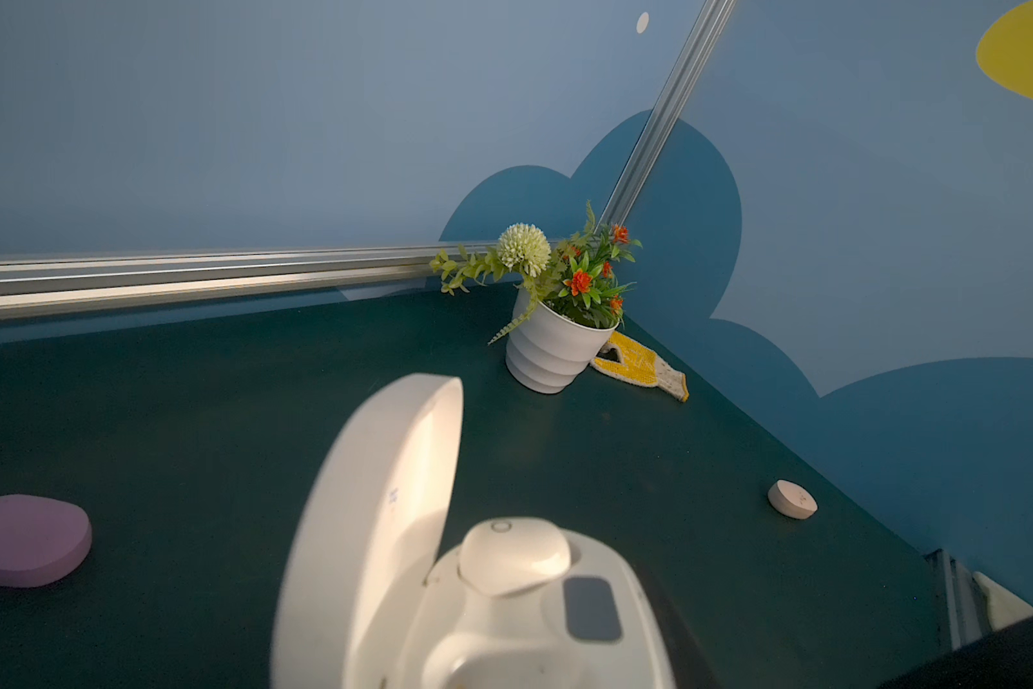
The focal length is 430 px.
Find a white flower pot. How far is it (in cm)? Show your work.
Pixel: (552, 346)
Endpoints: (526, 321), (584, 368)
Apparent size = √((584 − 526)² + (368 − 321)²) = 75 px
Real size ≈ 9.3 cm
Depth = focal length × real size / apparent size = 430 × 9.3 / 75 = 53.3 cm
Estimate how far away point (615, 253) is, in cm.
48.1
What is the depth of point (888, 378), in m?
0.656
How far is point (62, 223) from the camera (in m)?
0.338
